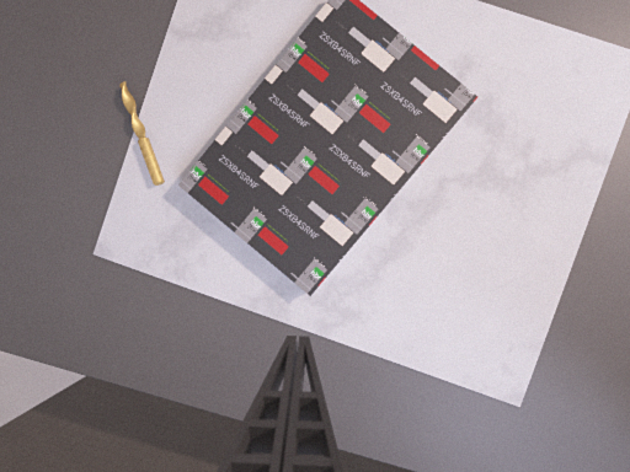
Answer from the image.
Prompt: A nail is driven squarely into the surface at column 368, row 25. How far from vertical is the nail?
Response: 0°.

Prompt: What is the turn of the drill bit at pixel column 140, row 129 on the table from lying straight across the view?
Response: 70°.

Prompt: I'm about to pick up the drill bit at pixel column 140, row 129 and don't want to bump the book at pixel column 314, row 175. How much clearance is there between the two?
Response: 0.02 m.

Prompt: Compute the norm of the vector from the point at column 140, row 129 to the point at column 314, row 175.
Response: 0.19 m.

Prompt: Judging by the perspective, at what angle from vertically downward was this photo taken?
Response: 2°.

